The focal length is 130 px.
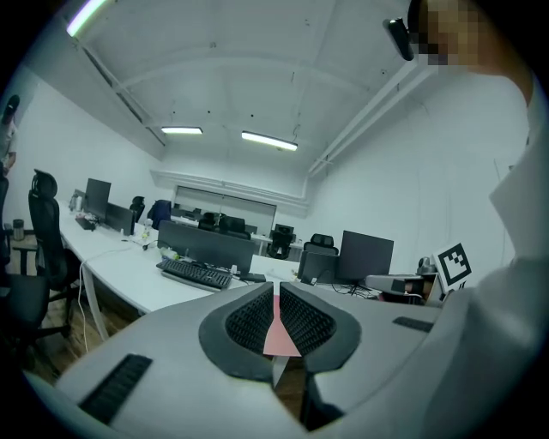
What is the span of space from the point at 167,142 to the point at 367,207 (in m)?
6.235

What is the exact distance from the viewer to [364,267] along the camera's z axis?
878mm

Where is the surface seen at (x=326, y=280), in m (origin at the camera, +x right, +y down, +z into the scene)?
(0.396, 0.498, 0.943)

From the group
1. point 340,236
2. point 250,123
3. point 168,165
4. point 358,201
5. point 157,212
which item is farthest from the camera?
point 168,165

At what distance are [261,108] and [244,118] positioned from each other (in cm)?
55.0

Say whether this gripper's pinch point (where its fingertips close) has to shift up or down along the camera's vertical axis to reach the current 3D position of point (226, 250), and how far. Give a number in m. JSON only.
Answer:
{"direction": "down", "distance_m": 0.178}

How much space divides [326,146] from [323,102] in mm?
1238

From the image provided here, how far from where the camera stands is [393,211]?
3.994 ft

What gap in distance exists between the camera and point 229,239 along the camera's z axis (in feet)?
2.914

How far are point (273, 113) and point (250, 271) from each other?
298.1 cm

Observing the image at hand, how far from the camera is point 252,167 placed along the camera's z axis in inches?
150.17

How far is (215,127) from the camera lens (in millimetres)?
2828

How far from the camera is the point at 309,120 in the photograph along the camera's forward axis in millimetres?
2313

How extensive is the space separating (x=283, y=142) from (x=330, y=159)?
109.9 centimetres

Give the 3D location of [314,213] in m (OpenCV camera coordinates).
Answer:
(1.061, -0.164, 3.584)

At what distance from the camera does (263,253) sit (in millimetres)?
3714

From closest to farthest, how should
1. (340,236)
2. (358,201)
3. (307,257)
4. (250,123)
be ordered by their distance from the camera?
(307,257) → (358,201) → (340,236) → (250,123)

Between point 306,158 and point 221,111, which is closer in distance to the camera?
point 221,111

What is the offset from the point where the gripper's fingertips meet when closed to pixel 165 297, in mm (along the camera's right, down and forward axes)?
(-489, 287, 298)

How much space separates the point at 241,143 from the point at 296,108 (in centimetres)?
195.4

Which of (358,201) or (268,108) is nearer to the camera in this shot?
(358,201)

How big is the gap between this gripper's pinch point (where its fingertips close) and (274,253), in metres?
3.125

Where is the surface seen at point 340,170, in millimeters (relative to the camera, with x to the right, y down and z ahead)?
(1407, -1087, 2622)

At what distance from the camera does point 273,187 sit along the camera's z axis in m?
3.878

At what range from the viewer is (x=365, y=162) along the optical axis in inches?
71.56

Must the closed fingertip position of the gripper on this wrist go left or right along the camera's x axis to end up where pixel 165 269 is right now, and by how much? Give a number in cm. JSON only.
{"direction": "left", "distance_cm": 62.2}

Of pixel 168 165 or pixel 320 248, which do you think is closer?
pixel 320 248
